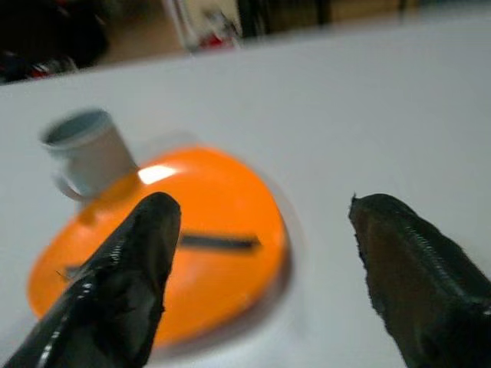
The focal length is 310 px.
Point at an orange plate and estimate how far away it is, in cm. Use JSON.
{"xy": [207, 295], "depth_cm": 23.6}
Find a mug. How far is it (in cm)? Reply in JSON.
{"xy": [87, 147], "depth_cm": 32.3}
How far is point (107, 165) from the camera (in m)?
0.349
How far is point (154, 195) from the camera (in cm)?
9.7
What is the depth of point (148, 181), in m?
0.359
